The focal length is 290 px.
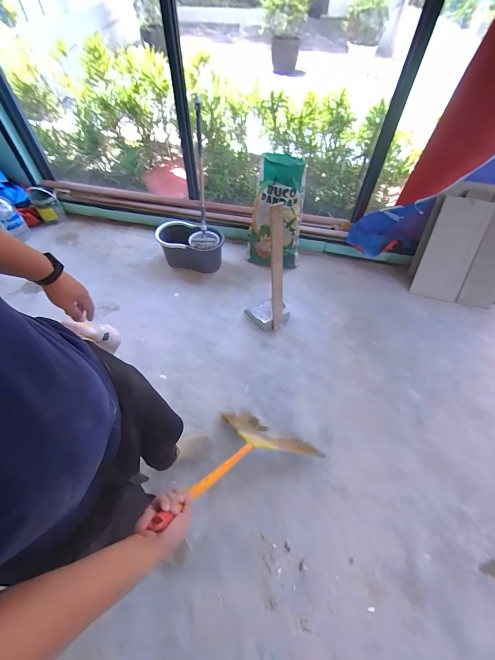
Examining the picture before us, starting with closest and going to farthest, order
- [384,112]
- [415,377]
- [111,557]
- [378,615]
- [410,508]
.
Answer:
[111,557] < [378,615] < [410,508] < [415,377] < [384,112]

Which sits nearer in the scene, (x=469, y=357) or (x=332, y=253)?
(x=469, y=357)

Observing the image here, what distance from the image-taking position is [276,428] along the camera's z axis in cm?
136.6

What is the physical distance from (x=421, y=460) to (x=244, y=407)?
835 mm

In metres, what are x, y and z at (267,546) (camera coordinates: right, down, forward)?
(0.078, 0.827, 1.114)

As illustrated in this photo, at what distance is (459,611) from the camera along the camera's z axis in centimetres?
102.0

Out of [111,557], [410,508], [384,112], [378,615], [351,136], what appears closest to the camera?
[111,557]

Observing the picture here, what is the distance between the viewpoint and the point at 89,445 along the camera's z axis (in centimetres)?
35.0

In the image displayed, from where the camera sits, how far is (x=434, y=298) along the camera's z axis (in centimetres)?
180.8

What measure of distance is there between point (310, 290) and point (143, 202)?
1.406 metres

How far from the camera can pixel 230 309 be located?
180.0 centimetres

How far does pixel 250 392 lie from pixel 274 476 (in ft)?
1.308

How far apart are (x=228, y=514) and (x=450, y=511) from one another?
2.994 ft

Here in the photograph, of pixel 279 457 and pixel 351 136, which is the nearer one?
pixel 279 457

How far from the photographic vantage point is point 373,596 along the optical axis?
1.031 meters

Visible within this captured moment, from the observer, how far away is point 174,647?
3.095 ft

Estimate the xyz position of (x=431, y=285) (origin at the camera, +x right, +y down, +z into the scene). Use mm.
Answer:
(1149, -279, 1817)

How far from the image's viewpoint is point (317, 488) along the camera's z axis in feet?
3.913

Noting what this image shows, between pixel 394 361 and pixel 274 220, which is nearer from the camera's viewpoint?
pixel 274 220

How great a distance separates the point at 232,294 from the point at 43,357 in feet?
5.194

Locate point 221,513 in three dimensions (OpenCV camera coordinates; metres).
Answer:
(-0.105, 0.737, 1.171)

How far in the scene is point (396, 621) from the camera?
991 mm

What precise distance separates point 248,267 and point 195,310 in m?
0.505
